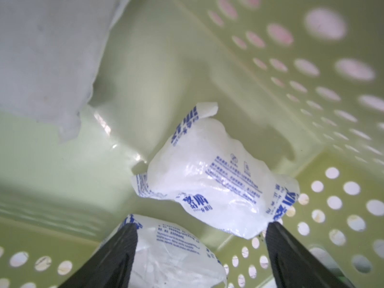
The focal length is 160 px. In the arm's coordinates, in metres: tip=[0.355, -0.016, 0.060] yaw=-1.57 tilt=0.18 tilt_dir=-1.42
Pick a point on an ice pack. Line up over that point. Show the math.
Ice pack: pixel (211, 184)
Spot straight below the gripper: (197, 207)
Error right in the image ~ 0.008 m
Error up in the image ~ 0.023 m
Image right, in the arm's axes = (cos(yaw), sin(yaw)) = (cos(-1.57), sin(-1.57)) = (0.001, -1.000)
Image up, in the arm's axes = (-sin(yaw), cos(yaw)) = (1.000, 0.001)
Move = error right * image right + error up * image up = 0.008 * (0.001, -1.000) + 0.023 * (1.000, 0.001) = (0.023, -0.008) m
New position = tip + move = (0.355, -0.016) + (0.023, -0.008) = (0.378, -0.024) m
Distance to move = sqrt(0.023**2 + (-0.008)**2) = 0.024 m
Lined up before moving (within 0.02 m)? 0.024 >= 0.02, so no
